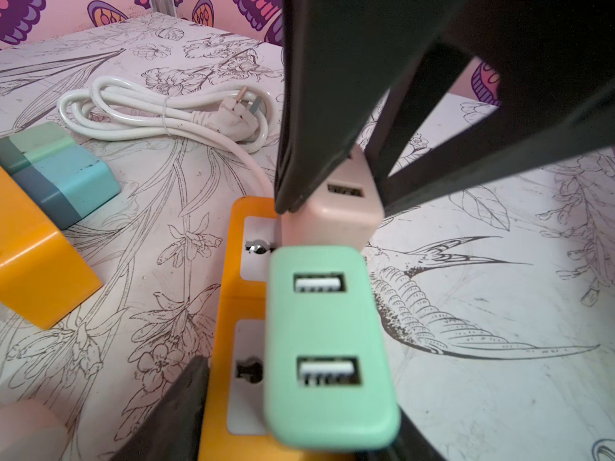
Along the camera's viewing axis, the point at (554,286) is 18 cm out.
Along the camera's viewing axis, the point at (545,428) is 13 cm out.
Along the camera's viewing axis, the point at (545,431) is 13 cm out.
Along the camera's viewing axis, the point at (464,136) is 7 cm out.
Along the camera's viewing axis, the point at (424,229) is 19 cm out.
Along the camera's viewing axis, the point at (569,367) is 15 cm out.
